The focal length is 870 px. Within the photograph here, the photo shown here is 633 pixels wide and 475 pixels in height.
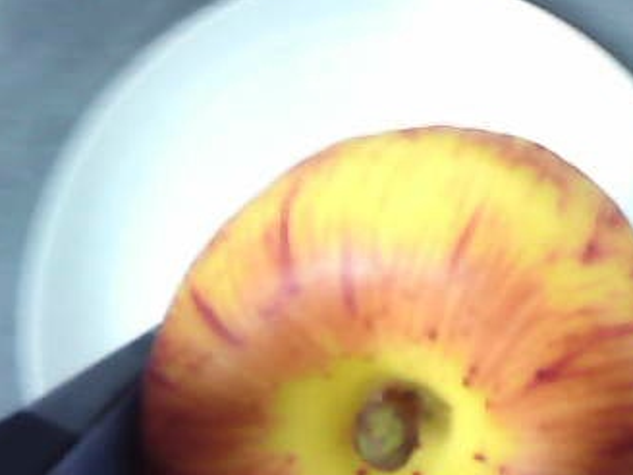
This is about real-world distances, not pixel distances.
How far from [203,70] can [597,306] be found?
0.208 meters

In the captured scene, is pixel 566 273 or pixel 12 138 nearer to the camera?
pixel 566 273

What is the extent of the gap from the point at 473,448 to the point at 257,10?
0.207 metres

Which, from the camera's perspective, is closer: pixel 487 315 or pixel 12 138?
pixel 487 315

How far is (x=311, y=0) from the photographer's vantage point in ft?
0.883

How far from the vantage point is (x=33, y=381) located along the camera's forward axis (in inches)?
10.71

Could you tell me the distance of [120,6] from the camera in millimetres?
314

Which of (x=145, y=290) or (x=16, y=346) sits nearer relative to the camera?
(x=145, y=290)

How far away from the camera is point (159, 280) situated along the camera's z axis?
28.5 centimetres

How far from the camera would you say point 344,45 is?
27.5 cm

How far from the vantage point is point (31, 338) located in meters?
0.273

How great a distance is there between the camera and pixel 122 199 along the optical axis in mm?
282

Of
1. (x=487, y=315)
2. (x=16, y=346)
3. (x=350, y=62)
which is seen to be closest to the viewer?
(x=487, y=315)

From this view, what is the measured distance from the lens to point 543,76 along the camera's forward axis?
0.253m

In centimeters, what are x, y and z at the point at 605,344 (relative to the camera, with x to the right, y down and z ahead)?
(3.0, 1.1, 8.9)

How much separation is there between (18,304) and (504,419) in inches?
9.70

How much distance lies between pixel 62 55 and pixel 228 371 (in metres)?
0.246

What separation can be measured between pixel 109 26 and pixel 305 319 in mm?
246

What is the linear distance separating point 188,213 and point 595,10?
14.8 cm

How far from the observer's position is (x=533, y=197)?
3.68 inches

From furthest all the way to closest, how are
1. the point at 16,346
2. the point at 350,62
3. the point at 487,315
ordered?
the point at 16,346
the point at 350,62
the point at 487,315

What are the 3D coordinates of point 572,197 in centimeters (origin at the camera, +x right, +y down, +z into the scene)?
(2.9, -0.4, 9.5)

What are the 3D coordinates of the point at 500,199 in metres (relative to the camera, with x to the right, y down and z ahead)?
(0.020, -0.004, 0.093)
